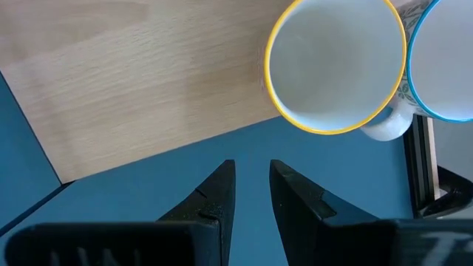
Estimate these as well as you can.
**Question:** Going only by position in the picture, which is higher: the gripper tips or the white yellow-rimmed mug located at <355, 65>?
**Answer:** the white yellow-rimmed mug located at <355, 65>

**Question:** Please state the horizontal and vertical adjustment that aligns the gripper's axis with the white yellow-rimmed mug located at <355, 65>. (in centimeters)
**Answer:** 7.1 to the right / 4.1 up

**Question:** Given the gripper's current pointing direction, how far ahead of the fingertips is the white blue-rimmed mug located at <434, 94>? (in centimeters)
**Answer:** 6.1

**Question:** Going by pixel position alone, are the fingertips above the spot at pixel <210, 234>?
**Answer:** yes

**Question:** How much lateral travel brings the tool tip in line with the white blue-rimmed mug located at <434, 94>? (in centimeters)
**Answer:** 12.2 to the right

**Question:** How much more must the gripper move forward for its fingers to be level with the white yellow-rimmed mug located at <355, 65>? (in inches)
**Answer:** 2.8

